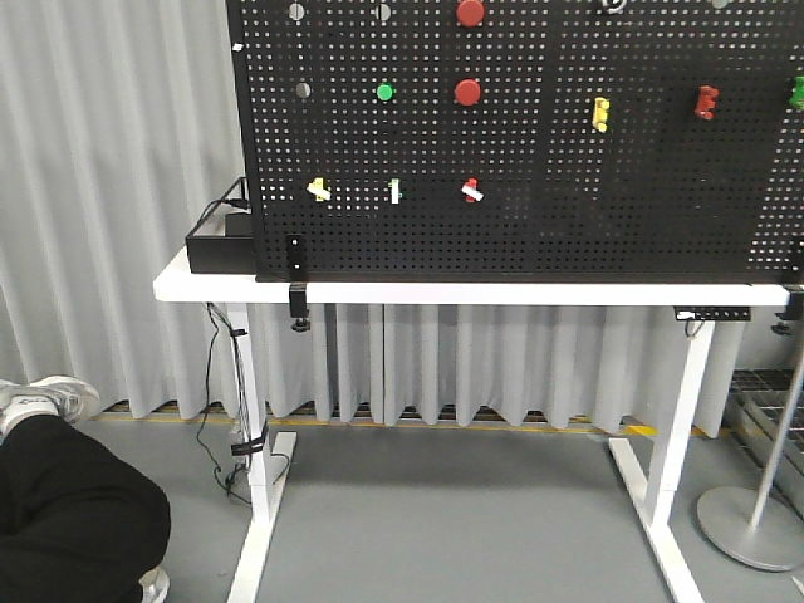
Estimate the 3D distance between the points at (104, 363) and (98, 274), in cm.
30.2
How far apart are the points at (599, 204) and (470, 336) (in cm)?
89.8
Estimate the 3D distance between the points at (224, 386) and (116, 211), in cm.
64.7
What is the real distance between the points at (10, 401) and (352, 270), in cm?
67.4
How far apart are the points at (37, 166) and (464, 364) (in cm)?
137.2
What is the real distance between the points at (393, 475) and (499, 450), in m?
0.360
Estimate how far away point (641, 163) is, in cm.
101.7
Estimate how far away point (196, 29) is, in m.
1.617
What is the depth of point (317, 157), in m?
1.001
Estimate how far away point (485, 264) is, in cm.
108.3
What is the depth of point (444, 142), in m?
0.990
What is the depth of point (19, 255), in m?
1.861
